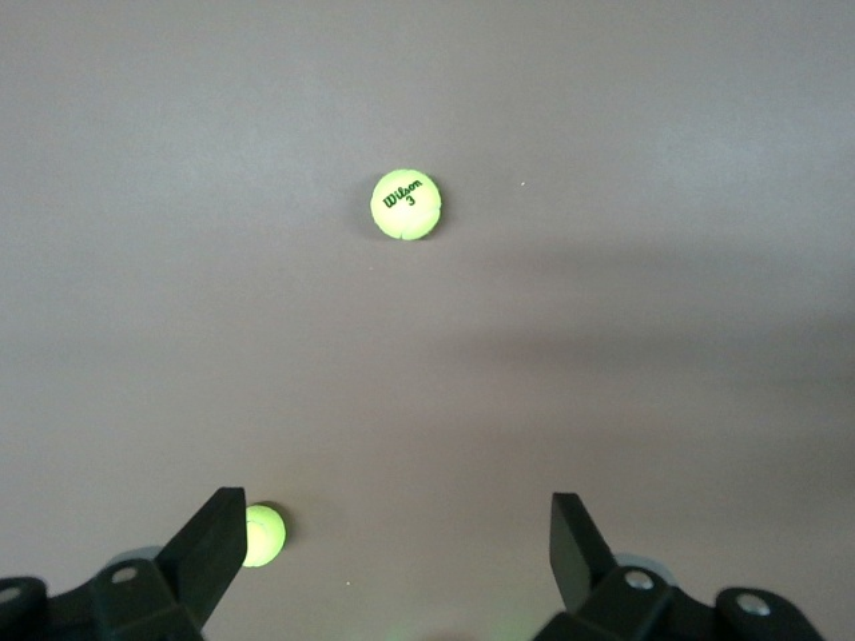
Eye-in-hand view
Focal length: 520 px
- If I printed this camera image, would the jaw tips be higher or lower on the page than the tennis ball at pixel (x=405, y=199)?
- The jaw tips are lower in the camera image.
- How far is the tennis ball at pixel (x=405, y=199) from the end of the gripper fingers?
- The gap is 36.8 centimetres.
